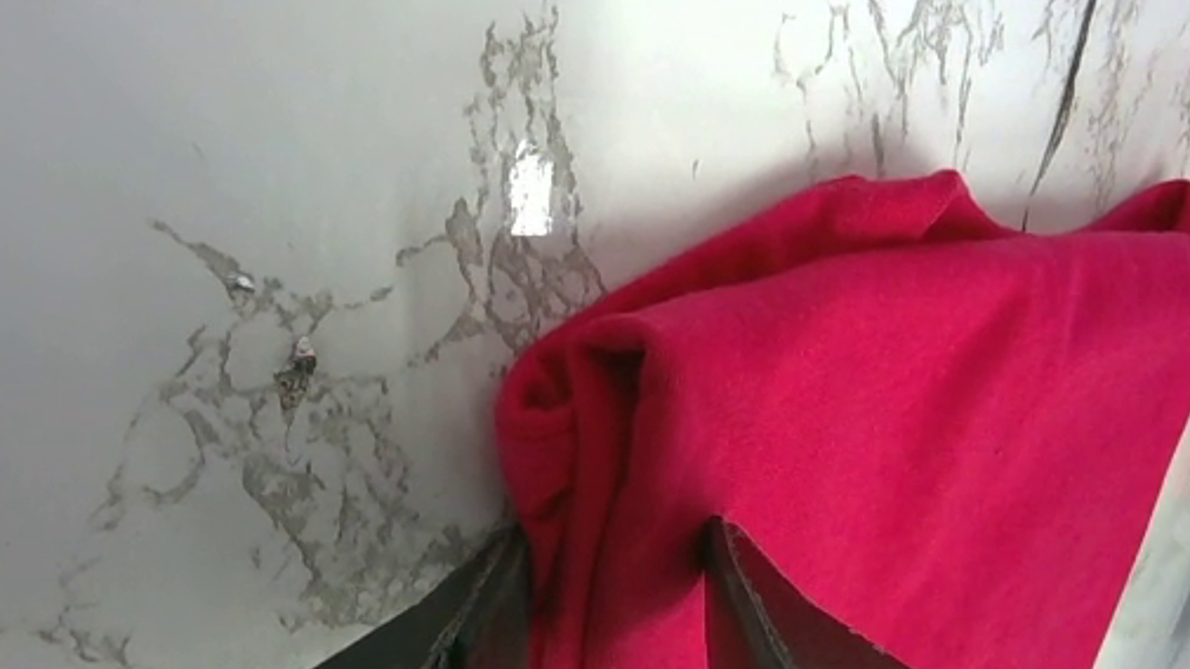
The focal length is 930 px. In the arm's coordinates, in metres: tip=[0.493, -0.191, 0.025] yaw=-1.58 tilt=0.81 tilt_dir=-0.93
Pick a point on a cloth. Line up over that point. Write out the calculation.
Cloth: at (934, 401)
Spot straight below the gripper: (611, 545)
Error right in the image ~ 0.079 m
Error up in the image ~ 0.006 m
Image right, in the arm's axes = (cos(yaw), sin(yaw)) = (cos(-1.58), sin(-1.58)) = (-0.009, -1.000)
Image up, in the arm's axes = (-sin(yaw), cos(yaw)) = (1.000, -0.009)
Move = error right * image right + error up * image up = 0.079 * (-0.009, -1.000) + 0.006 * (1.000, -0.009) = (0.005, -0.079) m
Goal = tip + move = (0.493, -0.191) + (0.005, -0.079) = (0.498, -0.270) m
Length of the move = sqrt(0.005**2 + (-0.079)**2) = 0.079 m
Lined up already (within 0.02 m)? 0.079 >= 0.02, so no
